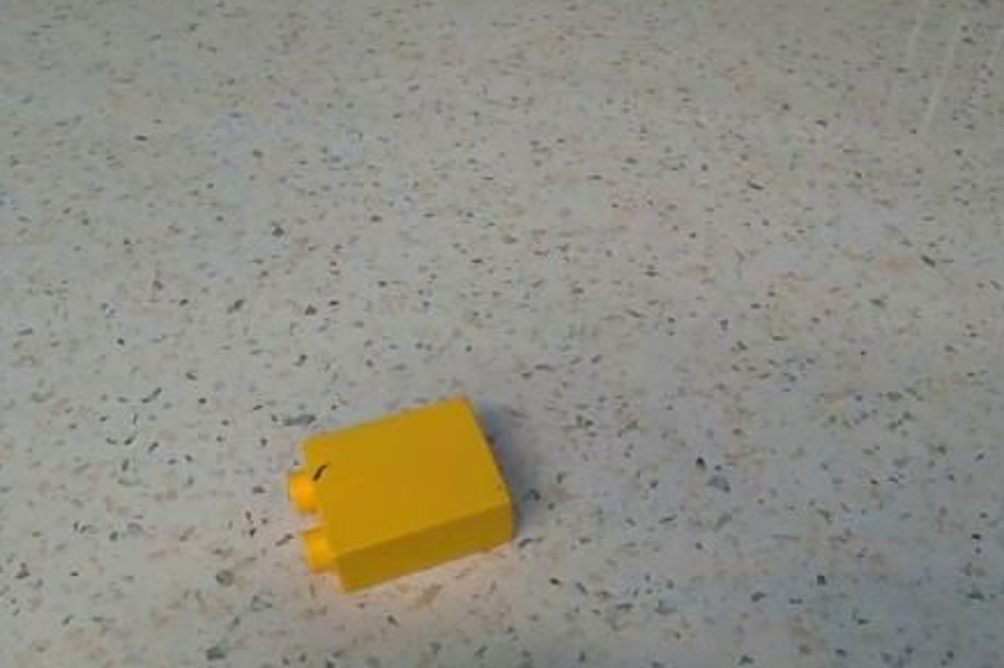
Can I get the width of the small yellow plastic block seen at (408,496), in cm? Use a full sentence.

The small yellow plastic block seen at (408,496) is roughly 3.8cm across.

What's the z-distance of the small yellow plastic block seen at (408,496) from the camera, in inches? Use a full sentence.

Seen from the camera, the small yellow plastic block seen at (408,496) lies at a depth of 7.4in.

